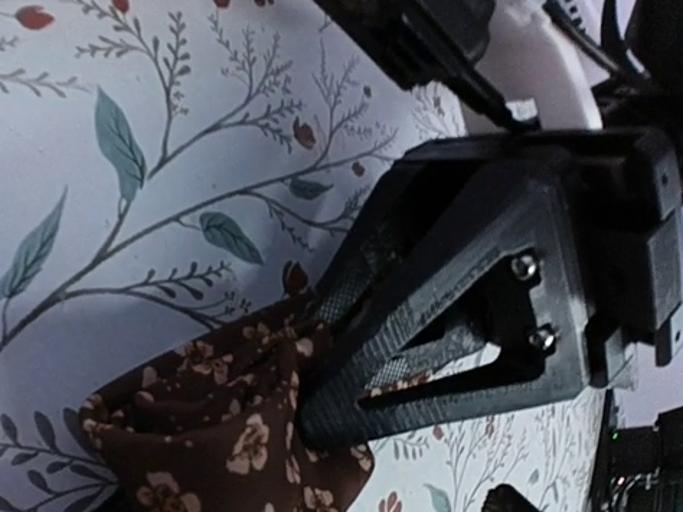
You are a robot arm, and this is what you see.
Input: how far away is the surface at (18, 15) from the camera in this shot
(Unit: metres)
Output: around 0.089 metres
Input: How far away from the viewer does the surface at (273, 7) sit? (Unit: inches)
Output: around 6.7 inches
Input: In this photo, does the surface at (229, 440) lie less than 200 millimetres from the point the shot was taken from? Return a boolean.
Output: true
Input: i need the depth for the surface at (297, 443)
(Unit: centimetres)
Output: around 9.9 centimetres
